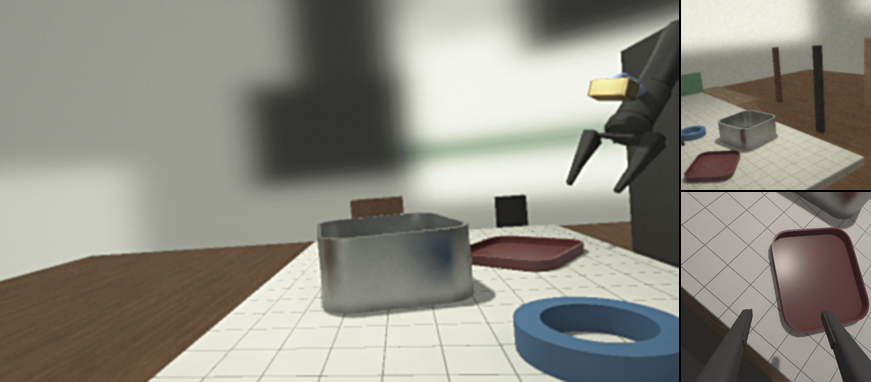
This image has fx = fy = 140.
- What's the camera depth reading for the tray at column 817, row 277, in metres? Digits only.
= 0.241
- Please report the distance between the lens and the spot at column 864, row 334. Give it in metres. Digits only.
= 0.238
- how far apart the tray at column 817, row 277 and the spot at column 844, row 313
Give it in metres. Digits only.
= 0.075
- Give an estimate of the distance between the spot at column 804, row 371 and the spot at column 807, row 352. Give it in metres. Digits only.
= 0.026
